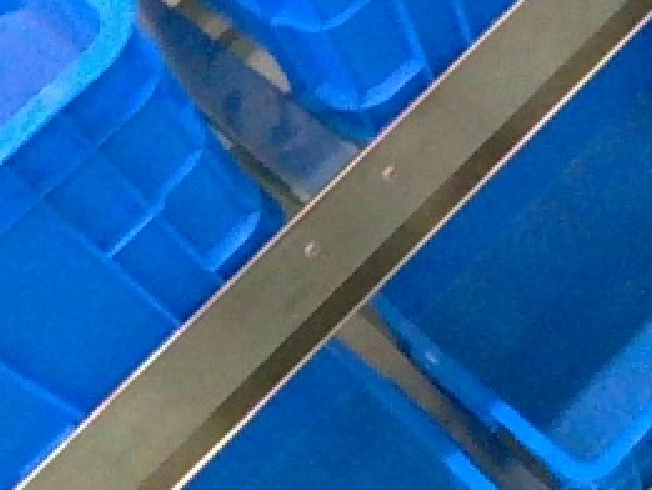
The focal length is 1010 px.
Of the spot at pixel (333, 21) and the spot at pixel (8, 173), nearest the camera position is the spot at pixel (8, 173).
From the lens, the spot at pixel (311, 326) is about 0.541 m away.
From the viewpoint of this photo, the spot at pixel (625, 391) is 0.926 m away.
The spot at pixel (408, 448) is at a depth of 0.979 m.
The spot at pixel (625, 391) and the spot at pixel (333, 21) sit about 0.599 m from each other.
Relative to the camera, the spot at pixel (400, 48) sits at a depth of 0.482 m.
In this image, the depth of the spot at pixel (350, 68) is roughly 0.473 m.
